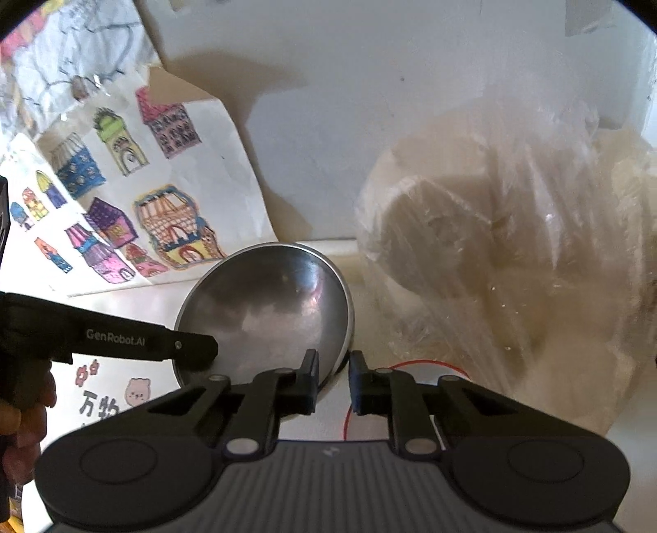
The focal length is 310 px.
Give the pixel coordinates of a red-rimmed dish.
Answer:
[410, 364]

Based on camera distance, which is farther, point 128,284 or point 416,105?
point 128,284

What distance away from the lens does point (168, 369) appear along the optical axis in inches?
10.42

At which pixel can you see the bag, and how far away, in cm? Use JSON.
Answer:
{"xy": [513, 254], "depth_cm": 11.6}

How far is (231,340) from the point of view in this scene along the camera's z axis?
0.581ft

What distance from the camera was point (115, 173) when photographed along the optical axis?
0.202 metres

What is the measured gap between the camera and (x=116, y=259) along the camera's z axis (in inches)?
11.79

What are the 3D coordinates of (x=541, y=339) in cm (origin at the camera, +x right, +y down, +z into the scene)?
(10.6, 2.8, 12.9)

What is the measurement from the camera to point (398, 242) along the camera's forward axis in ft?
0.429

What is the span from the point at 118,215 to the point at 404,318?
0.279 meters

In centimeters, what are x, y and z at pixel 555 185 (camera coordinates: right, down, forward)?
(8.9, -4.0, 9.5)

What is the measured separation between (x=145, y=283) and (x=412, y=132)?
13.51 inches

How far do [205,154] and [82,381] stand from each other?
32.6 centimetres

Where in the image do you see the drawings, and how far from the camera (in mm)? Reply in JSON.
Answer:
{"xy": [143, 204], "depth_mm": 236}

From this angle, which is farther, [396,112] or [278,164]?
[278,164]

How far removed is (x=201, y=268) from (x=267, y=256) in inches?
6.21

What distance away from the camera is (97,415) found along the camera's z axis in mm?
244

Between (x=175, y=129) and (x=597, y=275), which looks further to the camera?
(x=175, y=129)

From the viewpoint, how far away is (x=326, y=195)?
231mm

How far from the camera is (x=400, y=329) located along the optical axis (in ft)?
0.580
